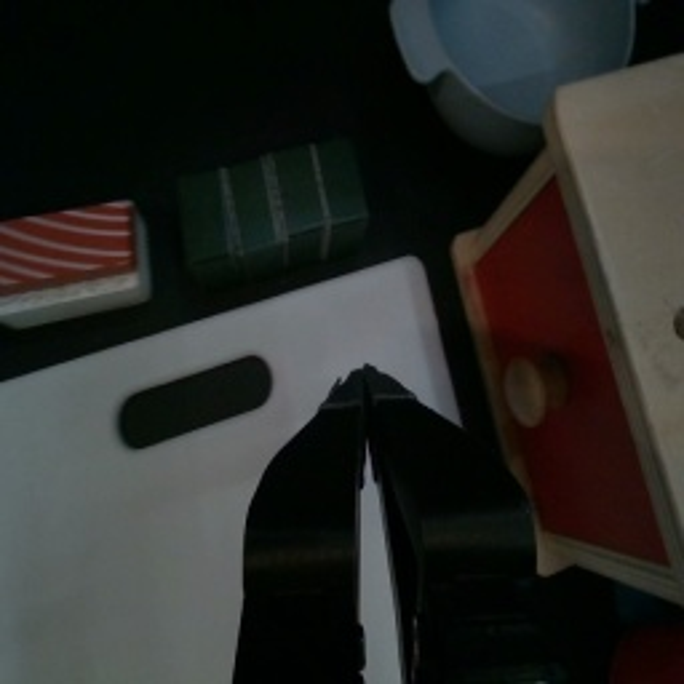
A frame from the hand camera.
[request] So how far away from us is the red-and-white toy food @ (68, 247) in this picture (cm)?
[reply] Roughly 19.2 centimeters from the viewpoint.
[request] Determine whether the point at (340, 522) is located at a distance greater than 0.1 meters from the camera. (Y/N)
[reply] N.
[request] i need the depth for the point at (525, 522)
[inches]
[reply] I'd estimate 2.8 inches.
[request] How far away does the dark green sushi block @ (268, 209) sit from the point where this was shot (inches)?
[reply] Roughly 8.2 inches from the viewpoint.
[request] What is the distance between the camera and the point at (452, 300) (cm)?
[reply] It's roughly 24.2 centimeters from the lens.
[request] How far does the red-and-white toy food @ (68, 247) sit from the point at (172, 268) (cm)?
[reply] Around 5.0 centimeters.
